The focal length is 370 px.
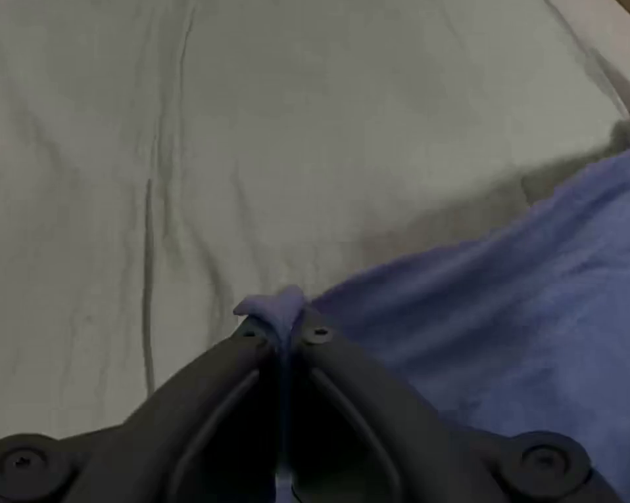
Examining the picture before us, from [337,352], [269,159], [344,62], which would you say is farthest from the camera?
[344,62]

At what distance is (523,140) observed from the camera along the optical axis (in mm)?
286

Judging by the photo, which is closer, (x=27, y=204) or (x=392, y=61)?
(x=27, y=204)

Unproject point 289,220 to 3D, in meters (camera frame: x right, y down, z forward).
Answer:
(-0.016, -0.019, 0.234)

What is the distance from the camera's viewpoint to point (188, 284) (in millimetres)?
212

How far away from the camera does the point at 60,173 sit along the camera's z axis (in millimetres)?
220

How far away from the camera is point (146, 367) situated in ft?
0.632

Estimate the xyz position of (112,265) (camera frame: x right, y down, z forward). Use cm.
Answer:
(-12.2, 1.4, 20.8)

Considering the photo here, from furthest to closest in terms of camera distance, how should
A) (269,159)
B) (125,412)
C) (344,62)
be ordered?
(344,62)
(269,159)
(125,412)

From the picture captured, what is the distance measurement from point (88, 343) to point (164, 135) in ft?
0.493

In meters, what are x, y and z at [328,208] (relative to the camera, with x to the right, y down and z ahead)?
(0.009, -0.027, 0.240)

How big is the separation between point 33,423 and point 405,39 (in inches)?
16.70

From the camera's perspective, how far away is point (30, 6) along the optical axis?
10.82 inches

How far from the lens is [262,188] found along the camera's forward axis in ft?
0.783

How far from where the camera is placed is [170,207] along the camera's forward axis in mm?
225

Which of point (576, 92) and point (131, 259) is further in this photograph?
point (576, 92)

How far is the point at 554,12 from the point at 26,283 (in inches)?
26.62

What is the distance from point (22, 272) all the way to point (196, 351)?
12.6 cm

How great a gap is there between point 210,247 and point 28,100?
0.703 ft

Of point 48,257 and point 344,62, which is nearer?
point 48,257

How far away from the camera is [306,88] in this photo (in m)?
0.272

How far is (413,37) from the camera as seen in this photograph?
315mm

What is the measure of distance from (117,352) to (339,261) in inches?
5.55
